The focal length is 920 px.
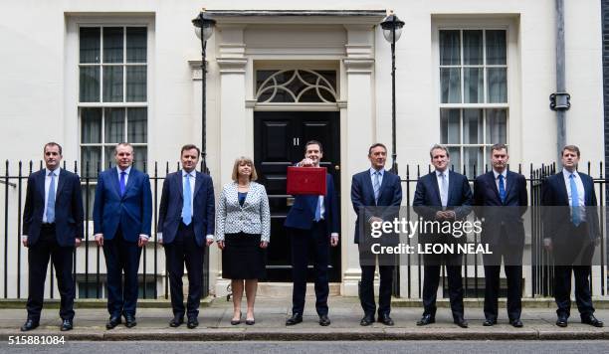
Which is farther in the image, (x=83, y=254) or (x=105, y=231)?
(x=83, y=254)

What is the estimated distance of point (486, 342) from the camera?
8.95m

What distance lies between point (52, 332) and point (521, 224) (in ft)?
16.2

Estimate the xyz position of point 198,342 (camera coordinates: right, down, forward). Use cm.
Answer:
(-104, 162, 896)

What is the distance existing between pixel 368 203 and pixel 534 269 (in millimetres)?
3162

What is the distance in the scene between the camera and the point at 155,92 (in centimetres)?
1252

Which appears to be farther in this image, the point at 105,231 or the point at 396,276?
the point at 396,276

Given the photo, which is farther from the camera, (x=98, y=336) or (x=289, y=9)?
(x=289, y=9)

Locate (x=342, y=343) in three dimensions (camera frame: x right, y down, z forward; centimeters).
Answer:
(37, 162, 892)

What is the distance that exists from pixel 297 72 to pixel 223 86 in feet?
3.59

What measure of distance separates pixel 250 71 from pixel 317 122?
46.2 inches

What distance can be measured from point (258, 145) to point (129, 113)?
1.84m

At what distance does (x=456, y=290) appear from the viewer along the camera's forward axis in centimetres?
972

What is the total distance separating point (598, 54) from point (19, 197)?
7.84m

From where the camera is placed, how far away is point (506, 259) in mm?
9508

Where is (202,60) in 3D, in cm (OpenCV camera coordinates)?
(-135, -155, 1215)

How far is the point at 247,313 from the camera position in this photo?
9891 mm

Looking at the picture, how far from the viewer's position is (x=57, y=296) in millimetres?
12648

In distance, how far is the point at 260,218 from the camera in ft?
31.7

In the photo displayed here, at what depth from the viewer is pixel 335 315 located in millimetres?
10391

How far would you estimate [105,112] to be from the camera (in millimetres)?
12734
